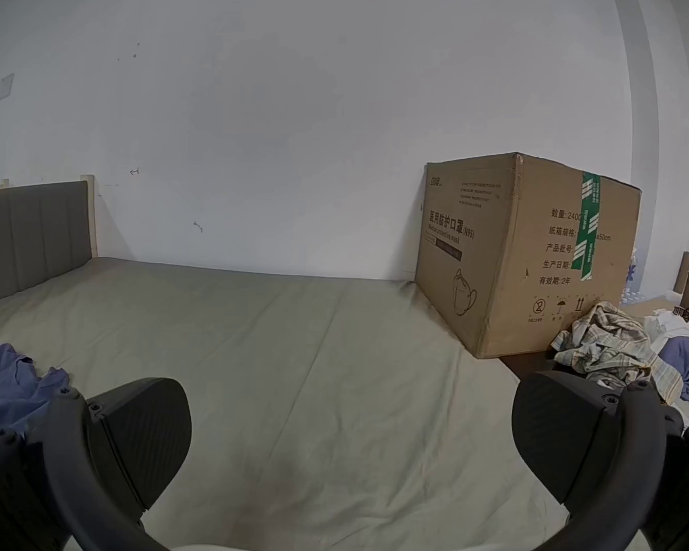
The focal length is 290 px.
> If you measured from the camera, how much farther would the spot at pixel (320, 290) be than the spot at pixel (458, 173)? [millimeters] Leave out the unit.
232
> For this image, determine the depth of the spot at pixel (556, 94). [millimeters] Leave out the unit.
993
> What's the distance from my viewpoint to the spot at pixel (208, 79)? [millimeters] Leave out the unit.
927
> Depth check: which is nearer the camera, the spot at pixel (167, 221) or the spot at pixel (325, 74)?
spot at pixel (325, 74)
> i need the depth for the spot at pixel (372, 422)
[millimeters] Leave out the unit.
473
> How far off is the spot at pixel (458, 173) from the spot at pixel (167, 221)? [millimeters] Leave out the unit.
1163
